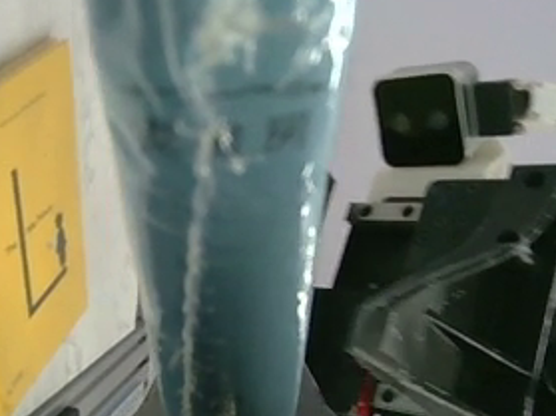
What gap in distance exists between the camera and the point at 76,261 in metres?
0.574

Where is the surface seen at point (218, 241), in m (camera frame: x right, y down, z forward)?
(-0.005, 0.003, 0.065)

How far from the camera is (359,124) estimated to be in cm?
76.3

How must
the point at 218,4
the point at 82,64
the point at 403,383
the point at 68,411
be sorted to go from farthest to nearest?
the point at 68,411
the point at 82,64
the point at 403,383
the point at 218,4

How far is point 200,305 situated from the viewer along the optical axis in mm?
70

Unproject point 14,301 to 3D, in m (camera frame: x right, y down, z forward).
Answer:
(-0.166, 0.059, 0.483)

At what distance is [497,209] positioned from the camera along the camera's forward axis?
273 millimetres

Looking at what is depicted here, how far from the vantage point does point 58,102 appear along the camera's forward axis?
1.664ft

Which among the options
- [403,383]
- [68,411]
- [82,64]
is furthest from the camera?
[68,411]

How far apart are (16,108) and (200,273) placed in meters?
0.416

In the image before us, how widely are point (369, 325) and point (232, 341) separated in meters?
0.140

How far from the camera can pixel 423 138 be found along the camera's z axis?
1.137 feet

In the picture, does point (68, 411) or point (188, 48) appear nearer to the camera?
point (188, 48)

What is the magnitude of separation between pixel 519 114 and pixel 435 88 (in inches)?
1.48

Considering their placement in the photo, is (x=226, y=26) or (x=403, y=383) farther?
(x=403, y=383)

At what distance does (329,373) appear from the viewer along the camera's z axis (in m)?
0.302

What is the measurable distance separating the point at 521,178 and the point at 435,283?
0.071m

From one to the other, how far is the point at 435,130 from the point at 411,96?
0.059 feet

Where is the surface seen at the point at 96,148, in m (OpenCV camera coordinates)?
(-0.144, -0.047, 0.615)

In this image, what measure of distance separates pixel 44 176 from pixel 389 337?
1.125 ft

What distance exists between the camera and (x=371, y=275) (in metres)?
0.331

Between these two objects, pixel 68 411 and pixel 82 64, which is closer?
pixel 82 64

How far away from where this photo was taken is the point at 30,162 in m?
0.478
